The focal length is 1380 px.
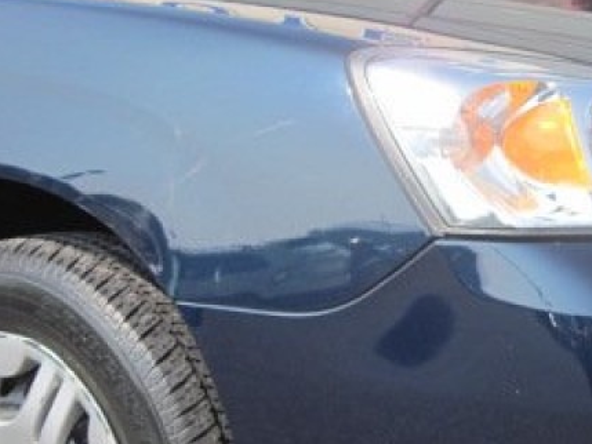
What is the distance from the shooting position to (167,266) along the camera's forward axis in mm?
1930

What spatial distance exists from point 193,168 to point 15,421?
20.1 inches

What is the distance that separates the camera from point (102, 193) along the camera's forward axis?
1.99 meters

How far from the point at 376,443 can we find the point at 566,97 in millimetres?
529

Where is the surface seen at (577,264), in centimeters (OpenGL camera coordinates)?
(35, -5, -170)

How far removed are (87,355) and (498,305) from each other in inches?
24.9

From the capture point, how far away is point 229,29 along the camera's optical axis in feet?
6.65

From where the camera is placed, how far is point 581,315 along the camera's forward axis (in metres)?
1.67

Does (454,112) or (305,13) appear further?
(305,13)

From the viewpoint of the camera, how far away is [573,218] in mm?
1750

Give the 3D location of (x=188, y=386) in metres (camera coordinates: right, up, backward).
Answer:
(-0.15, -0.23, -1.92)

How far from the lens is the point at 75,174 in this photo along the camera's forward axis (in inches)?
79.4

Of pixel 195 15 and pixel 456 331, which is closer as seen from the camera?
pixel 456 331

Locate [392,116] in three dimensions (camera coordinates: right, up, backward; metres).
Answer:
(0.13, 0.14, -1.83)

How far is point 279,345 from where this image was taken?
6.02 ft

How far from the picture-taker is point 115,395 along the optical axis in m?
1.96

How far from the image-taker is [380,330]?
176cm

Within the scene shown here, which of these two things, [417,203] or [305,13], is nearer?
[417,203]

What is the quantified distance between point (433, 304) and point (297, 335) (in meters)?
0.20

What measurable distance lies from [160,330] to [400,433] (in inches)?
15.5

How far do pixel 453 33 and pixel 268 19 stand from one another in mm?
292
